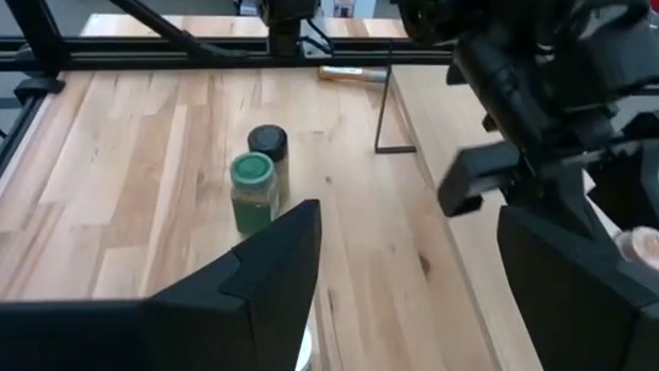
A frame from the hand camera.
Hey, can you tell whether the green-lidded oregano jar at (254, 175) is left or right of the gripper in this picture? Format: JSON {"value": "left"}
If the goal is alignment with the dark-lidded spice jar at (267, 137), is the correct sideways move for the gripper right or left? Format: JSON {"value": "left"}
